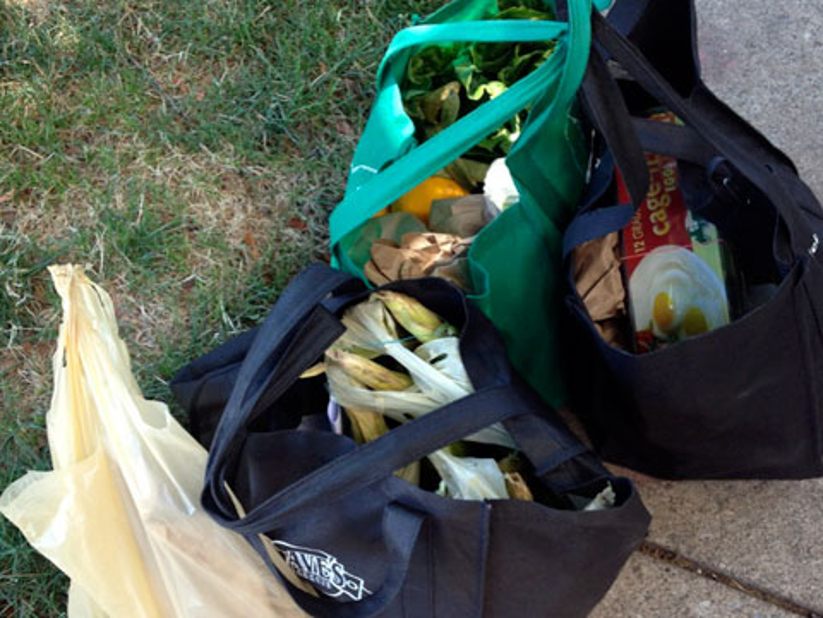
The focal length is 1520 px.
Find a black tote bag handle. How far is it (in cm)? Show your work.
Pixel: (388, 457)
Endpoints: (227, 526), (522, 399)
Size in the image = sqrt((522 - 227)**2 + (526 - 399)**2) = 321 px
True size ~ 27.8 cm
Distance = focal length * true size / size in the image = 1520 * 27.8 / 321 = 131.6 cm
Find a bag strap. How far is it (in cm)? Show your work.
Pixel: (698, 133)
Endpoints: (592, 90), (811, 246)
Size in the image = sqrt((811 - 592)**2 + (246 - 90)**2) = 269 px
True size ~ 24.6 cm
Distance = focal length * true size / size in the image = 1520 * 24.6 / 269 = 139.0 cm
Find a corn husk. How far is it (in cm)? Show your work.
Pixel: (415, 363)
Endpoints: (343, 323), (513, 442)
Size in the image = sqrt((513 - 343)**2 + (442 - 323)**2) = 208 px
True size ~ 19.5 cm
Distance = focal length * true size / size in the image = 1520 * 19.5 / 208 = 142.5 cm
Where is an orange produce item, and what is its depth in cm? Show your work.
Pixel: (427, 196)
Endpoints: (391, 210), (458, 184)
Size in the image = sqrt((458 - 391)**2 + (210 - 184)**2) = 72 px
True size ~ 7.6 cm
Distance = focal length * true size / size in the image = 1520 * 7.6 / 72 = 160.4 cm
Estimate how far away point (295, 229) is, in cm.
182.6
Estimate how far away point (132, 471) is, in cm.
143.8
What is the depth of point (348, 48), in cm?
194.5
